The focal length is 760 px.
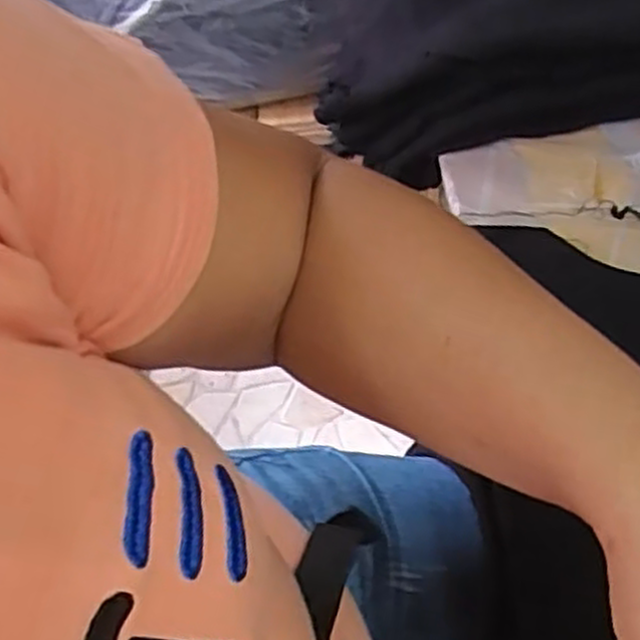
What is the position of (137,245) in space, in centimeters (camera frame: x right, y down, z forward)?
(-4.5, -2.0, 21.4)

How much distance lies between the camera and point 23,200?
0.185 m

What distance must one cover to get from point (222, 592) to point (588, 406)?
106 millimetres

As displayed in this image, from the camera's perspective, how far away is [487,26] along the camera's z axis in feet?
1.586

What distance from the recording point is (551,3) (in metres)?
0.488

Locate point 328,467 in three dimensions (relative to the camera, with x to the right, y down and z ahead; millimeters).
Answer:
(10, 98, 523)

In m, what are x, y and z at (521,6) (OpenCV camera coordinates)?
(0.138, -0.213, 0.493)

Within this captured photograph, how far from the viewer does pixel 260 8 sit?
2.475 feet

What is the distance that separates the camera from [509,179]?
488 mm

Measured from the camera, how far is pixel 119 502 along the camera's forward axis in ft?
0.617

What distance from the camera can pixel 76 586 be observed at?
0.579 feet

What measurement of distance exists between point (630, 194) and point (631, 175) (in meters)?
0.016

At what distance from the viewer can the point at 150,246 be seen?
0.218 metres

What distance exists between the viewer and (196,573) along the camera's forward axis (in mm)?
199
